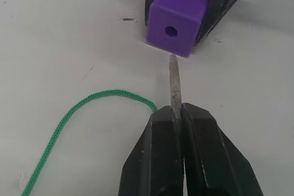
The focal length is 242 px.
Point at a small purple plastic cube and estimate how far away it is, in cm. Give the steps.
Pixel: (178, 17)
Edges: (149, 8), (199, 26)
Span in the image = sqrt((199 - 149)**2 + (26 - 8)**2) = 53 px
True span ~ 3.2 cm
Distance = focal length * true span / span in the image = 242 * 3.2 / 53 = 14.6 cm
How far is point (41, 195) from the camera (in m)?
0.105
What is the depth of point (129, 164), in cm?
6.7
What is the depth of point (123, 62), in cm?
15.0
